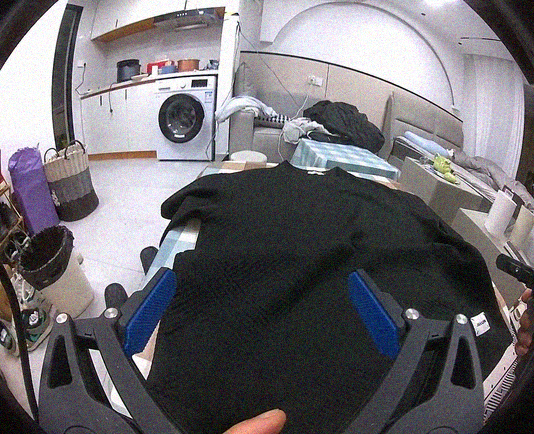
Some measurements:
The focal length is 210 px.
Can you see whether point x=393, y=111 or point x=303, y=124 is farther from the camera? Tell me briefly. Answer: Point x=393, y=111 is more distant.
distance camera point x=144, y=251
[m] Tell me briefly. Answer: It's roughly 1.06 metres from the lens.
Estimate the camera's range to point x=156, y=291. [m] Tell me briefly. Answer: 0.09 metres from the camera.
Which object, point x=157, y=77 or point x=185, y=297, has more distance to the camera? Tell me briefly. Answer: Point x=157, y=77 is further away.
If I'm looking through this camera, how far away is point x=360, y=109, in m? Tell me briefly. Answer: Roughly 2.63 metres from the viewpoint.
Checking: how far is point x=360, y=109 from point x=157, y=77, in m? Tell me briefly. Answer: Close to 2.96 metres.
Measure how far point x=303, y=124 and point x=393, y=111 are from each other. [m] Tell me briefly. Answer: Straight line: 1.95 metres.
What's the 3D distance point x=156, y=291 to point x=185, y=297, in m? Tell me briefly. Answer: I'd say 0.20 metres.
